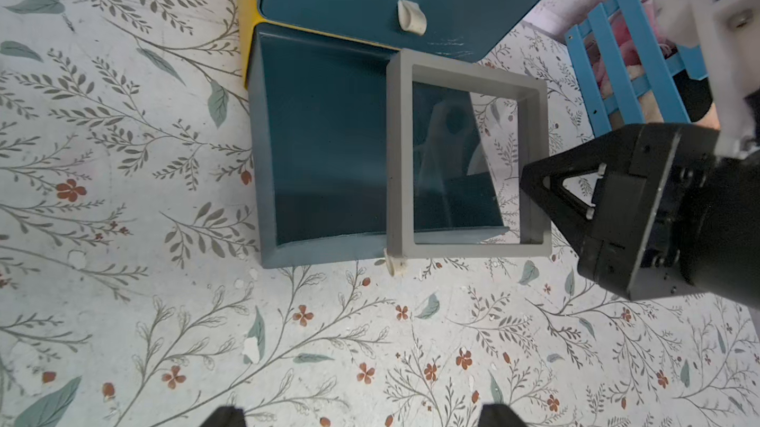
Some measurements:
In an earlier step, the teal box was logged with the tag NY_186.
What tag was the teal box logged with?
The teal box was logged with the tag NY_186.

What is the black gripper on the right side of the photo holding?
A grey square frame-like object

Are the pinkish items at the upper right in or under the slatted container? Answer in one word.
In

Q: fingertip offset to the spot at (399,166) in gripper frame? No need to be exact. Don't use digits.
two centimetres to the right; three centimetres up; twelve centimetres forward

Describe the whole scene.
A black gripper reaches in from the right and holds a grey, square, frame-like object over an open dark teal box. They are on a pale surface with a pattern of leaves and small reddish flowers. A blue slatted container is in the upper right, and two dark gripper tips show at the bottom edge.

